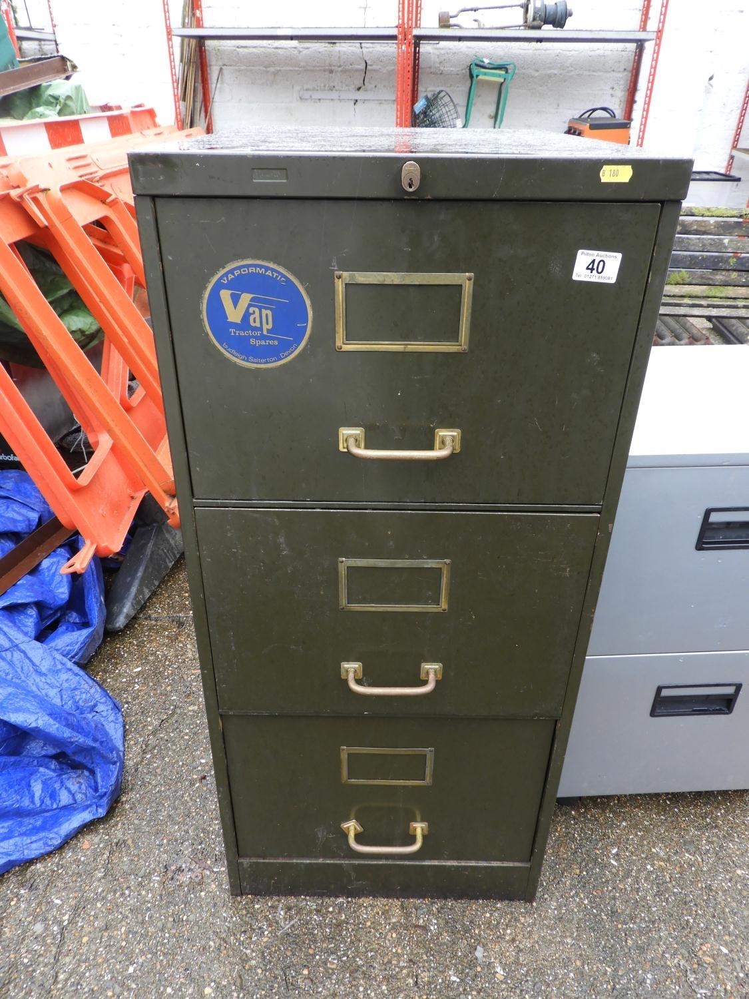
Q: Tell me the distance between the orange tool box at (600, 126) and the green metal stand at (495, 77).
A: 594 mm
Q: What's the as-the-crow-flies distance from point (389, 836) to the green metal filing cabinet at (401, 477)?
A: 627 mm
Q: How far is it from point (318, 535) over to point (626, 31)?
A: 3342 mm
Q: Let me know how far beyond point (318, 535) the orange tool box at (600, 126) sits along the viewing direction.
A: 2334 mm
